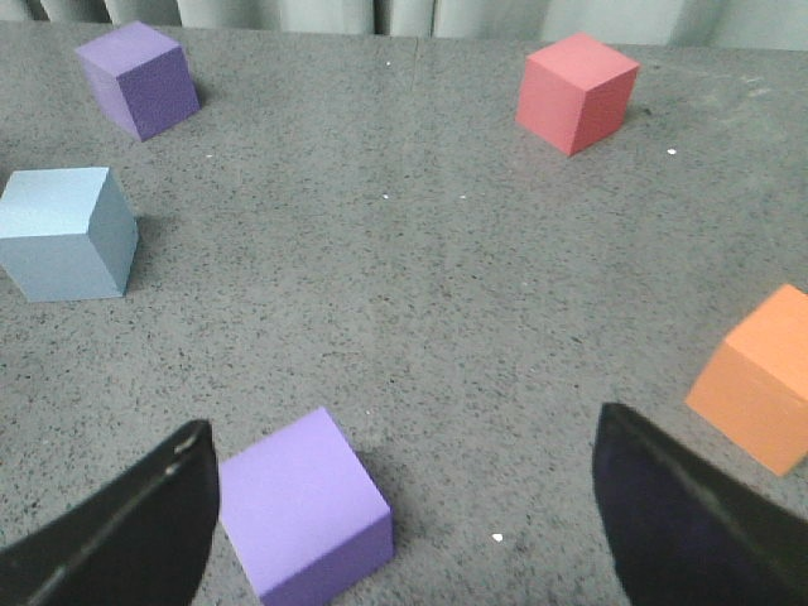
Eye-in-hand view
(1) Coming at the orange cube seen at [756, 380] from the side opposite the gripper: is that from the left or right in the image?
Solution: right
(2) To get the purple cube seen at [304, 510] sliding away from the orange cube seen at [756, 380], which side of it do I hit, left or right, camera view?
Solution: right
